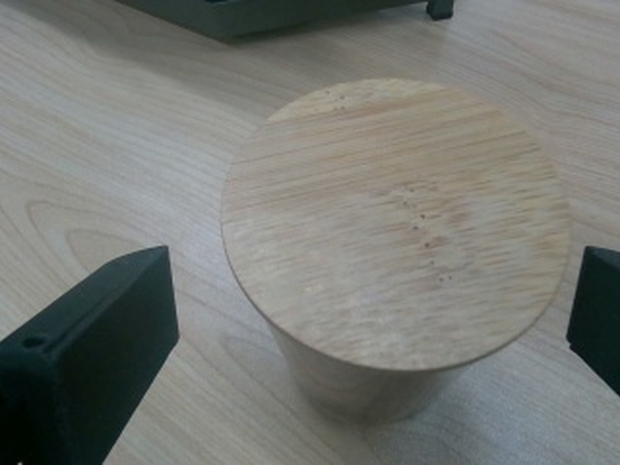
how wide is the round wooden lid, more than 10 cm? Answer: No
What's the distance from my viewpoint to the round wooden lid? Answer: 7.8 cm, roughly.
